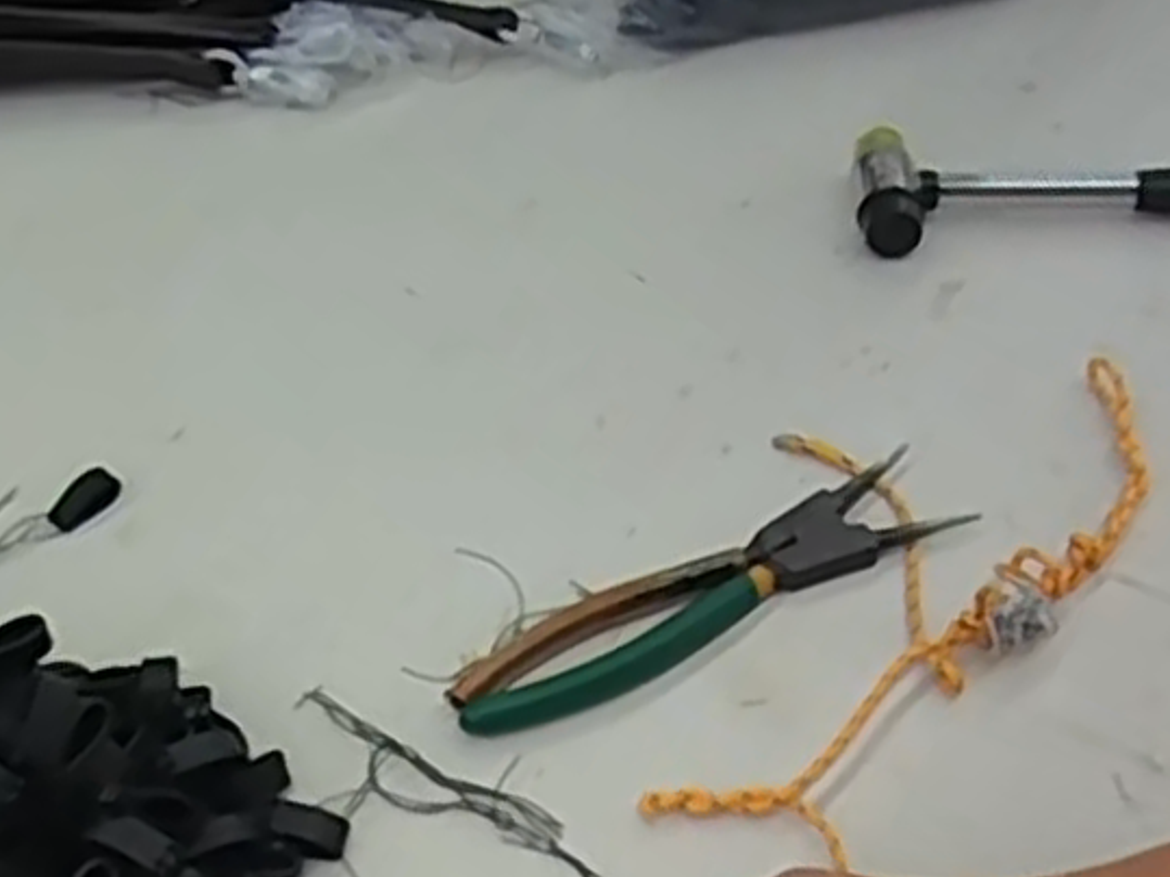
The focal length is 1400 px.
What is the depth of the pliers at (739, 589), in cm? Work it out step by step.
Edges: (486, 737), (969, 514)
Actual size across the view ≈ 15.7 cm
Size in the image = √((969 − 486)² + (737 − 514)²) = 532 px
Distance = focal length × actual size ÷ size in the image = 1400 × 15.7 ÷ 532 = 41.3 cm
